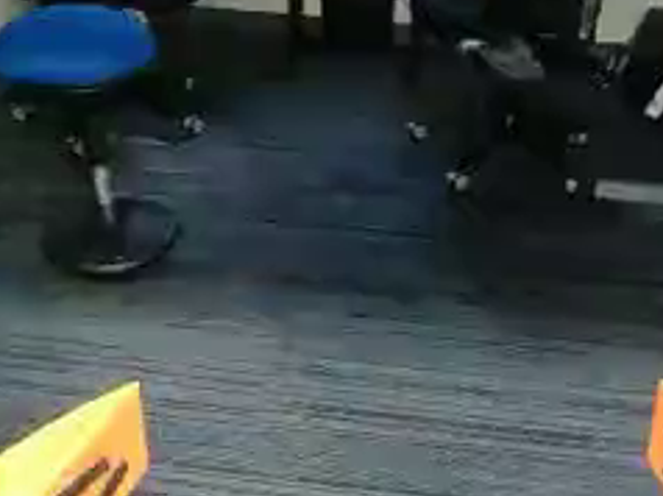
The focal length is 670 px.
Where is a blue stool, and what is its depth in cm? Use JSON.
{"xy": [62, 57], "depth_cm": 133.5}
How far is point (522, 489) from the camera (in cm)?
121.1
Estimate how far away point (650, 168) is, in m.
2.295
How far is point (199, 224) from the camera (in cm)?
184.1
